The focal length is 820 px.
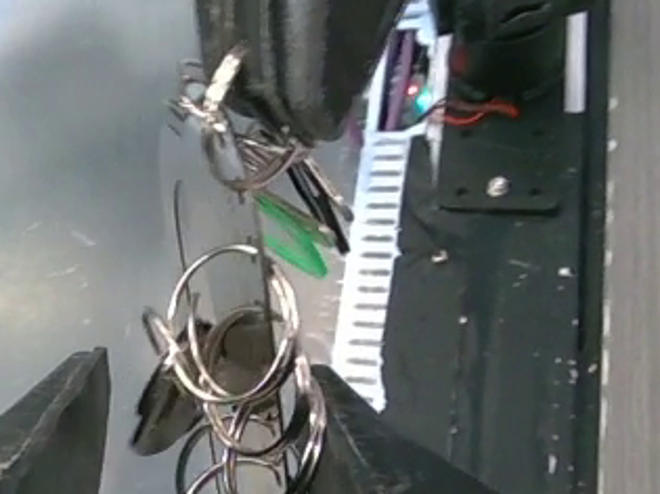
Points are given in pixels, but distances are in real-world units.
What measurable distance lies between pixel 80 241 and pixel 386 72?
23.1 cm

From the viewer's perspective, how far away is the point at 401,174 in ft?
1.678

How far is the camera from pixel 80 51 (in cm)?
61.5

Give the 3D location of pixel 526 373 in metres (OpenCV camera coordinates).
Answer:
(0.102, 0.067, 0.446)

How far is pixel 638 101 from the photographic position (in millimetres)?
504

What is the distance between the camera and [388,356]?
18.19 inches

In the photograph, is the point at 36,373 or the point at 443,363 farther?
the point at 36,373

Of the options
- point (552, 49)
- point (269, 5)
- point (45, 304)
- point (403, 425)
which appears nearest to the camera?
point (269, 5)

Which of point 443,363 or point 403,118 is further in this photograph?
point 403,118

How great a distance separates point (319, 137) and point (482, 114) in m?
0.415

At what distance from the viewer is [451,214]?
1.613ft

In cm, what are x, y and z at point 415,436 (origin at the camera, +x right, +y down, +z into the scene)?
(4.4, 10.0, 44.1)

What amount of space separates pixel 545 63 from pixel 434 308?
0.151 m

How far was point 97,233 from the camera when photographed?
538mm

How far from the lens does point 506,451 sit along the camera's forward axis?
431 millimetres

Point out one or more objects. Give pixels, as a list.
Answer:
- keys (290, 231)
- keyring (242, 446)

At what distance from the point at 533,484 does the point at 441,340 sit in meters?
0.088

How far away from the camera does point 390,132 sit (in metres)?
0.527
